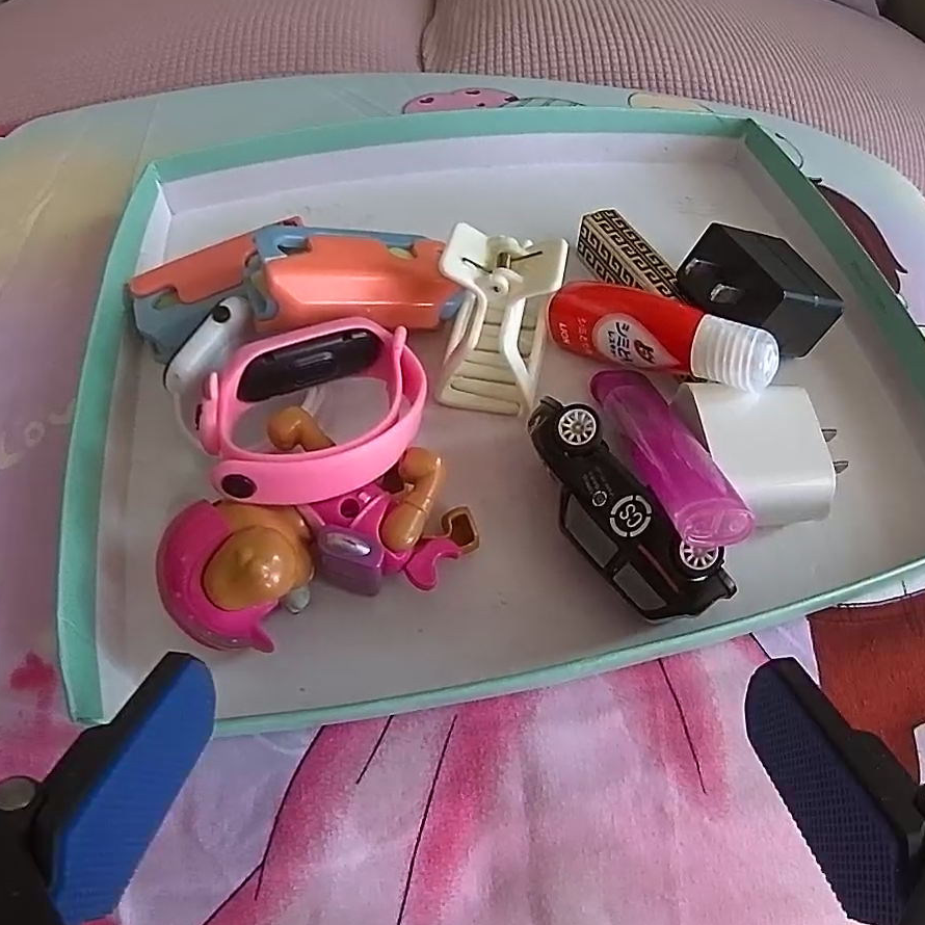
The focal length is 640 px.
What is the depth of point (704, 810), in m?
0.15
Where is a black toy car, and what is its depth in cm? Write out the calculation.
Pixel: (615, 519)
Endpoints: (530, 417), (703, 611)
Span in pixels = sqrt((703 - 530)^2 + (611 - 417)^2) = 260 px
True span: about 6.7 cm
Distance from the camera = focal length * true span / span in pixels = 640 * 6.7 / 260 = 16.5 cm
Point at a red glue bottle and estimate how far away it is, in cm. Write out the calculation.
Pixel: (609, 321)
Endpoints: (656, 370), (670, 298)
Span in pixels = sqrt((670 - 656)^2 + (370 - 298)^2) = 73 px
True span: about 2.2 cm
Distance from the camera = focal length * true span / span in pixels = 640 * 2.2 / 73 = 19.3 cm
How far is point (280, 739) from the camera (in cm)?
15.4
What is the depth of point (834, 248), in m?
0.24
